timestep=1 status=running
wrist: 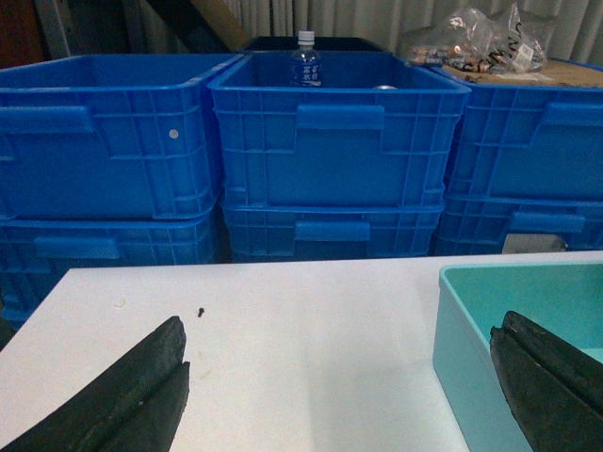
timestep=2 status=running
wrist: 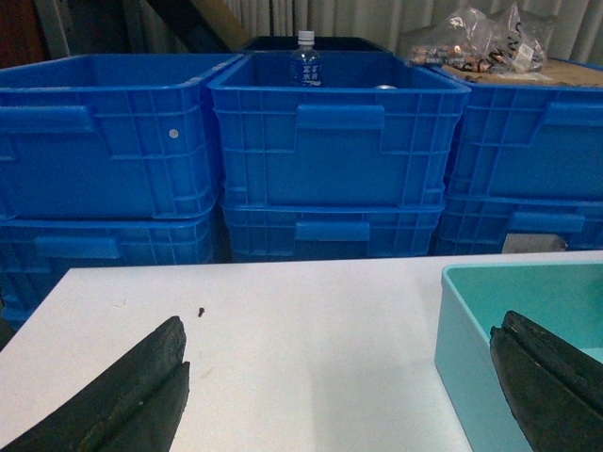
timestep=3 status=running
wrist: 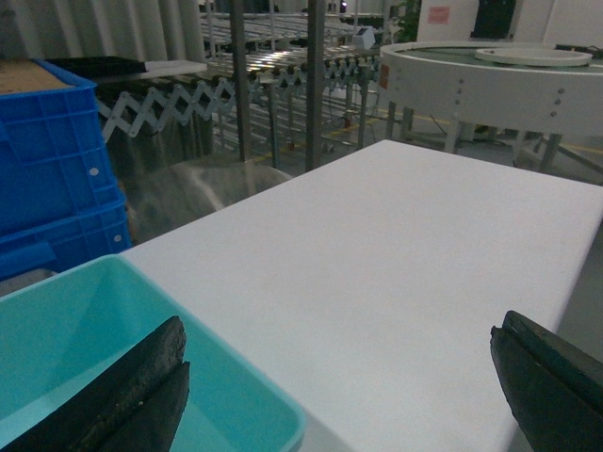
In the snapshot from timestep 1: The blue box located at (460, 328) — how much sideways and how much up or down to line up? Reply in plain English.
To line the gripper up with the blue box located at (460, 328), it should move 10.4 centimetres right and 13.2 centimetres down.

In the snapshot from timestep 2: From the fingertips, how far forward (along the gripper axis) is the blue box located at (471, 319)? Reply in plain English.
The fingertips would draw even with the blue box located at (471, 319) after a forward move of 11.9 centimetres.

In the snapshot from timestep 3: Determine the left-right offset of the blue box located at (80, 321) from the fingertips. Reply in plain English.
Measured sideways from the fingers, the position of the blue box located at (80, 321) is 21.2 centimetres left.

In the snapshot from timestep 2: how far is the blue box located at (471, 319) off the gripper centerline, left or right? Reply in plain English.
Taken left-right from the claw, the blue box located at (471, 319) is located 10.3 centimetres right.

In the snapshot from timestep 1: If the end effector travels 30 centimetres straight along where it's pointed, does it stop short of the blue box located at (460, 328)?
no

